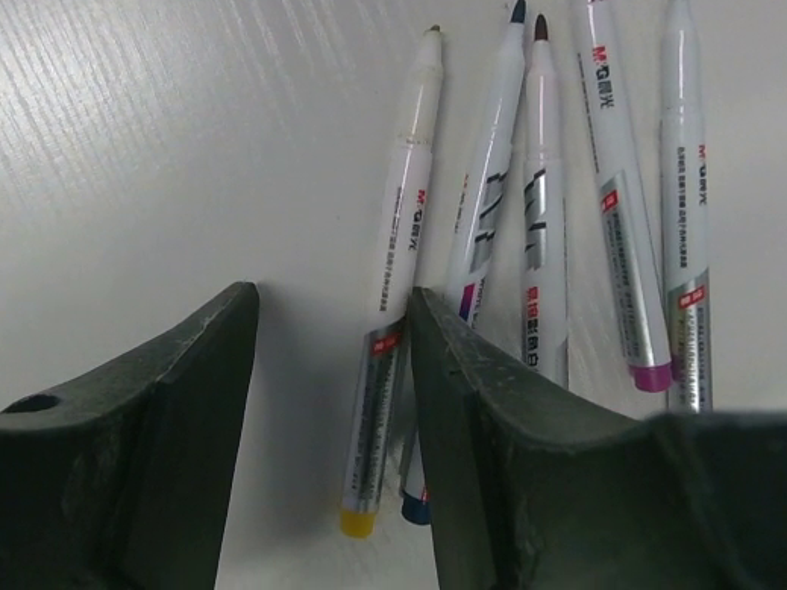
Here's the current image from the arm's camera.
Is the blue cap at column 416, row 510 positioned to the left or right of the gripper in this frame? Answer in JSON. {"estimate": "right"}
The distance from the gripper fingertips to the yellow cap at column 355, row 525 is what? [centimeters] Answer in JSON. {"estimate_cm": 6}
